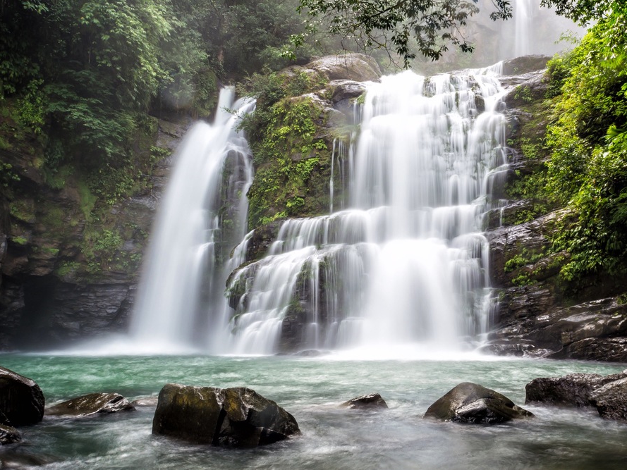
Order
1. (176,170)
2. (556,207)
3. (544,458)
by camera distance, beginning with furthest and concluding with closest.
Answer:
1. (176,170)
2. (556,207)
3. (544,458)

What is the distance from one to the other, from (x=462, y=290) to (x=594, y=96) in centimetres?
649

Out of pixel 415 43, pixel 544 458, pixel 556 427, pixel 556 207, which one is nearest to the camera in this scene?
pixel 544 458

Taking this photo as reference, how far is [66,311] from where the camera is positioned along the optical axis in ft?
65.5

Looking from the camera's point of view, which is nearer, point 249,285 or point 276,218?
point 249,285

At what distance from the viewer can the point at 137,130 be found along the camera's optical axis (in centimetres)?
2307

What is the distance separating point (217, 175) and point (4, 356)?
37.2ft

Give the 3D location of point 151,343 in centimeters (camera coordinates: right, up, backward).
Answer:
(-675, -457, -1930)

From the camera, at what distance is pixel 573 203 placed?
1152 centimetres

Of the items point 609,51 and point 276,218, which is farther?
point 276,218

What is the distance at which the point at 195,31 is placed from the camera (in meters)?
26.6

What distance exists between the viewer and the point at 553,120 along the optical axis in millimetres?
15627

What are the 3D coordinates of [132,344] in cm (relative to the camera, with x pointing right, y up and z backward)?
(-760, -462, -1943)

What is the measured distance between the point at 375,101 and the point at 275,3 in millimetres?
13149

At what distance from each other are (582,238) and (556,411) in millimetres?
7110

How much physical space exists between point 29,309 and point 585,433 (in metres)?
20.9

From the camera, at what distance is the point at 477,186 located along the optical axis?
54.7 ft

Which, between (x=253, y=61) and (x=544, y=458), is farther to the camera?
(x=253, y=61)

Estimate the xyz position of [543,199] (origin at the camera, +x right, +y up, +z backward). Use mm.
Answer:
(7286, 1135, -14003)

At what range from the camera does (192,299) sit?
1978 cm

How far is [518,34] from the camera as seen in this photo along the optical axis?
45.5 metres

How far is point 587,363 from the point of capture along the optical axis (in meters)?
9.35

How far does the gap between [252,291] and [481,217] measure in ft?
26.7
